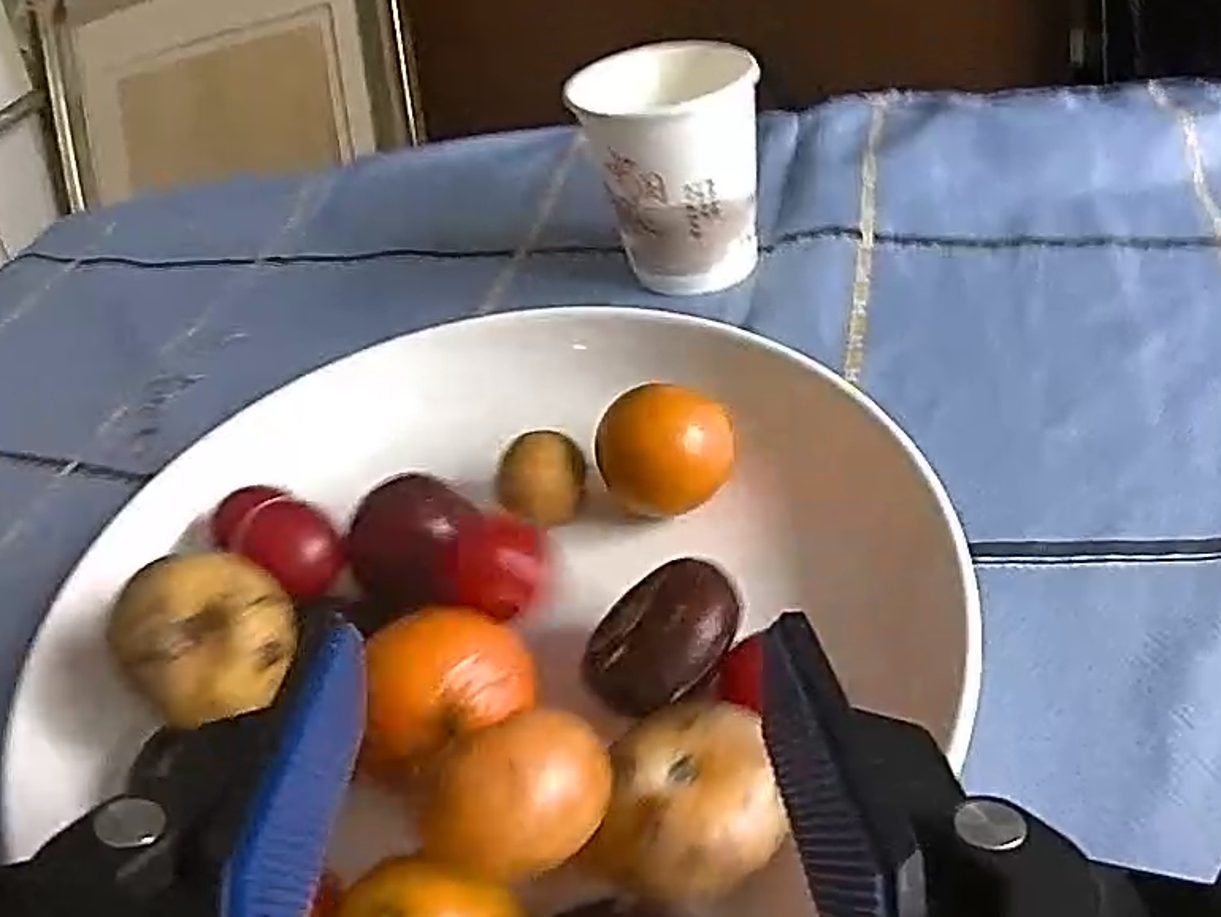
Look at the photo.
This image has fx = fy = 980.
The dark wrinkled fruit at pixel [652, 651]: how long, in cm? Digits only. 4.0
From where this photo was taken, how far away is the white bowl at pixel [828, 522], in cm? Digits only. 25.5
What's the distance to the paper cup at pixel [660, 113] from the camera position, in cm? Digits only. 33.3
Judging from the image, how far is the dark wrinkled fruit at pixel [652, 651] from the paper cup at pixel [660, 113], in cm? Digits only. 19.8
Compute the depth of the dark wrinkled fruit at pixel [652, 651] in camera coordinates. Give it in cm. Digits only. 21.0
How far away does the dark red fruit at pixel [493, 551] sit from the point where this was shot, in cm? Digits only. 25.3
